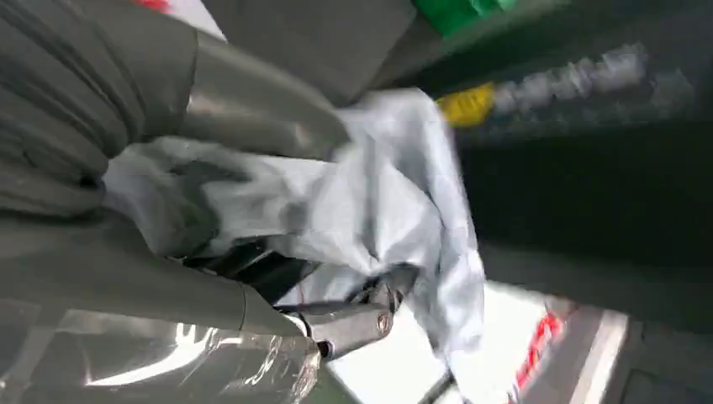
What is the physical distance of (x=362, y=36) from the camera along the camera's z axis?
365 millimetres

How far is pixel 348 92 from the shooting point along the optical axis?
0.354m

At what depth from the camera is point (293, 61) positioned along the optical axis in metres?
0.326

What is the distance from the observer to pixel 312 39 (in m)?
0.335

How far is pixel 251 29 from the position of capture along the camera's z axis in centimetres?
30.6

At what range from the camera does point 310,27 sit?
0.335 m

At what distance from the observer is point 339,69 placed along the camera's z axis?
1.146 ft

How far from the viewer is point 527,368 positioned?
0.397 meters
